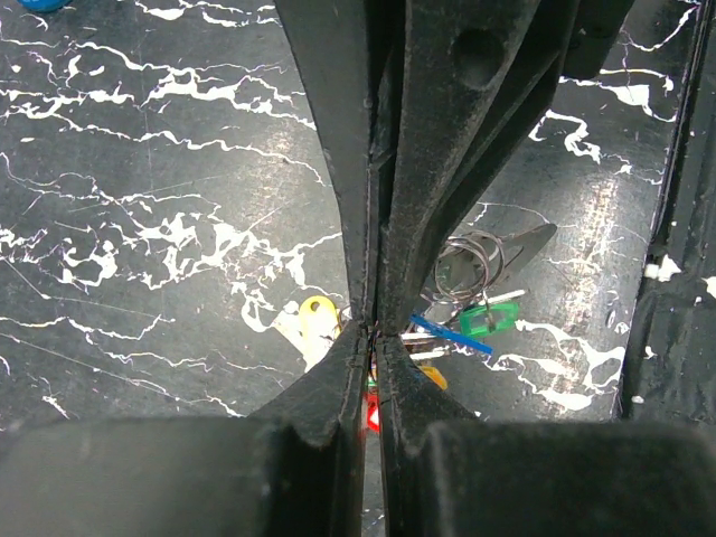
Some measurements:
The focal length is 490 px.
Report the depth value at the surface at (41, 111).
Maybe 35.2cm.
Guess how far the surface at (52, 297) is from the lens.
Somewhere near 32.4cm.
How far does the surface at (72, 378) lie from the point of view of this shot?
31.0cm from the camera.
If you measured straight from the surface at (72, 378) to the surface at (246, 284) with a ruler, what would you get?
Somewhere around 12.8cm.
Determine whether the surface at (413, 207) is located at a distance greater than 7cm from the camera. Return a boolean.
True
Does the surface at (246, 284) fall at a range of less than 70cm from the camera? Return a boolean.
True
